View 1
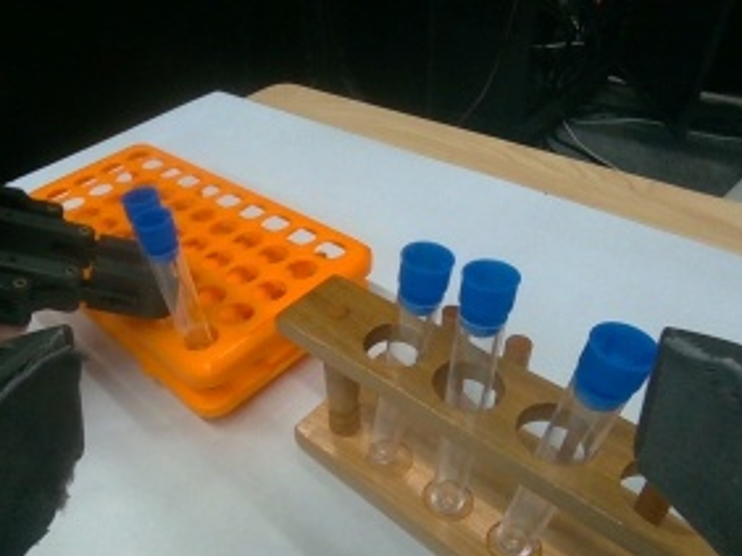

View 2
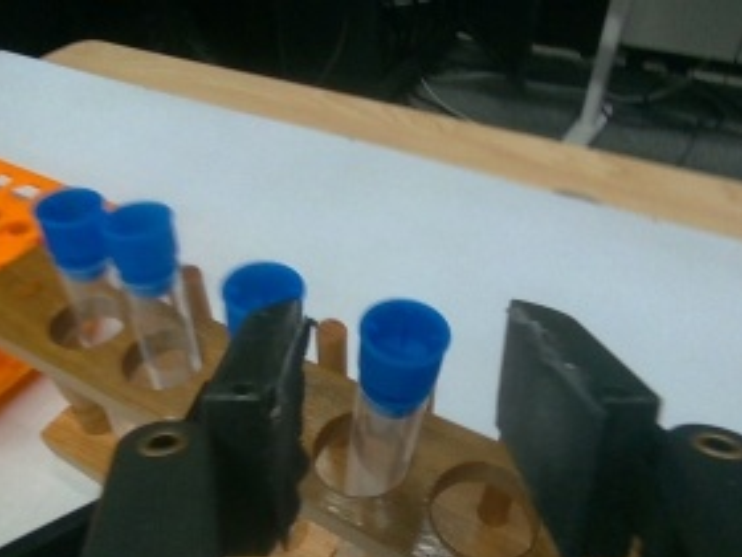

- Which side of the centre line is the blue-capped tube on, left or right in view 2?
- left
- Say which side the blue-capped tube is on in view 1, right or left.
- right
